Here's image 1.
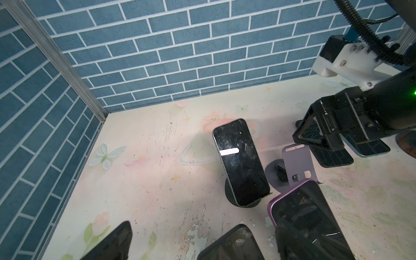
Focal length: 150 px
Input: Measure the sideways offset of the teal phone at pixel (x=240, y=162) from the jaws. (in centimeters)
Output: 7.6 centimetres to the right.
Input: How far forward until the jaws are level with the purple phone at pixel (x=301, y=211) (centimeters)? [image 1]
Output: Roughly 5.9 centimetres.
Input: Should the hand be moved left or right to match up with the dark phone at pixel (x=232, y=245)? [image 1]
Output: Right.
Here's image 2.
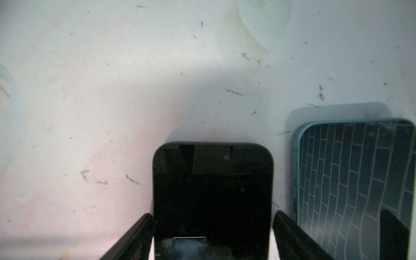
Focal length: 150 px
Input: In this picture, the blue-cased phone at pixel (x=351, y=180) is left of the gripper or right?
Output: Right.
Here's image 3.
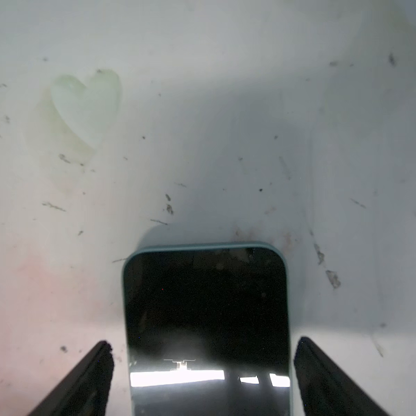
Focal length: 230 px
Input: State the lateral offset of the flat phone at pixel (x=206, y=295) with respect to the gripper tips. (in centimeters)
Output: 0.4 centimetres to the right.
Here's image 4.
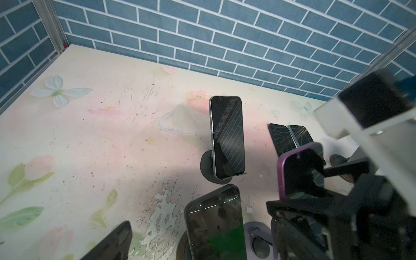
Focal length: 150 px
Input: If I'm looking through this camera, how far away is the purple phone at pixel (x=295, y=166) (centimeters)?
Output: Roughly 16.5 centimetres.
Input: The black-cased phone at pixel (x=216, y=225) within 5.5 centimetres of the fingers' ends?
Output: No.
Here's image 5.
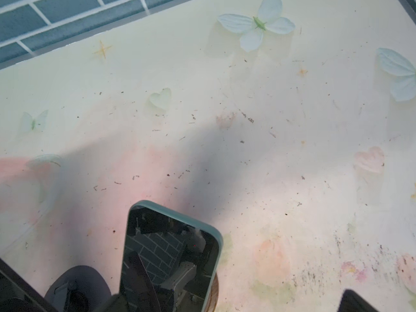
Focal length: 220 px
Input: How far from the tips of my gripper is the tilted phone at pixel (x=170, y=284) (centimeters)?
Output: Roughly 8.1 centimetres.
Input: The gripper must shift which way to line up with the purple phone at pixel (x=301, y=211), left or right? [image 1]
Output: Right.
